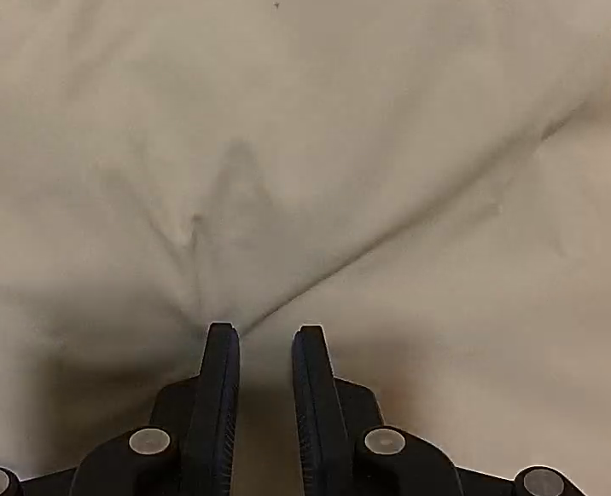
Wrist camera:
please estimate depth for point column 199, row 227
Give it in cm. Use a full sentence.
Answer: The z-distance from the camera to point column 199, row 227 is 12.2 cm.
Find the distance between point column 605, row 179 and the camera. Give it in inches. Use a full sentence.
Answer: The distance between the lens and point column 605, row 179 is 6.3 in.
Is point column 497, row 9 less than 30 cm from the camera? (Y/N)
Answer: Y
